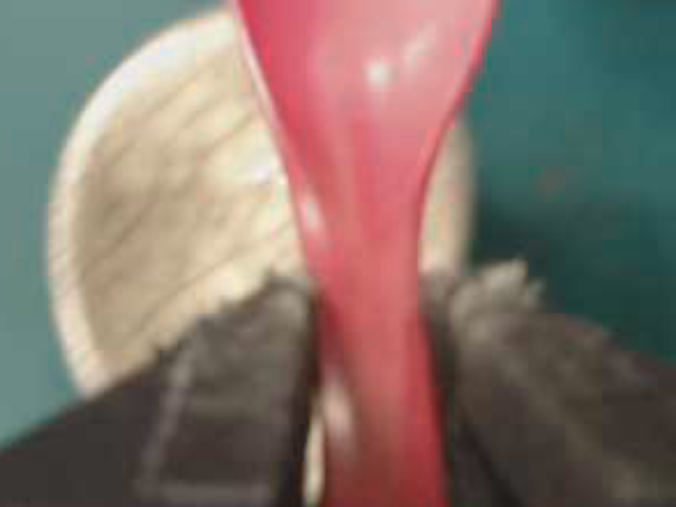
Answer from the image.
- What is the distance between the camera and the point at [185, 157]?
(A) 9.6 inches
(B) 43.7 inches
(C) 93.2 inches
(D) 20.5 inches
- A
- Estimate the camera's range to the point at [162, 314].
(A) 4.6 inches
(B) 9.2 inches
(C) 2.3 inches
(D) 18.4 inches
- B
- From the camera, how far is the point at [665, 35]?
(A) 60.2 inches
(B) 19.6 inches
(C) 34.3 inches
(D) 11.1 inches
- D
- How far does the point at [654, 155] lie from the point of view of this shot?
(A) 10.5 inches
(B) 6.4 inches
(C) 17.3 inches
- A
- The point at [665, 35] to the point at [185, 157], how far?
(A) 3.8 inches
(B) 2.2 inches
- A
